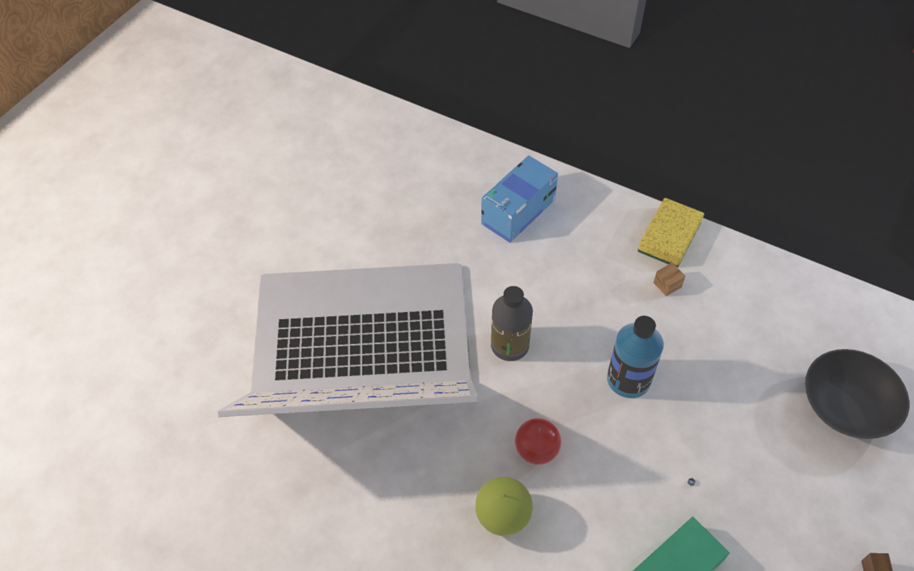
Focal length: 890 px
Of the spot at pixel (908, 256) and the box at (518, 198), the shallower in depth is the box at (518, 198).
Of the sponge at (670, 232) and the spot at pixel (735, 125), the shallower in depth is the sponge at (670, 232).
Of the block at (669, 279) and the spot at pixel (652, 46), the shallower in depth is the block at (669, 279).
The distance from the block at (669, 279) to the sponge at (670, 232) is 0.10 m.
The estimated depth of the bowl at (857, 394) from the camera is 1.35 m.
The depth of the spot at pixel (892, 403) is 1.32 m.
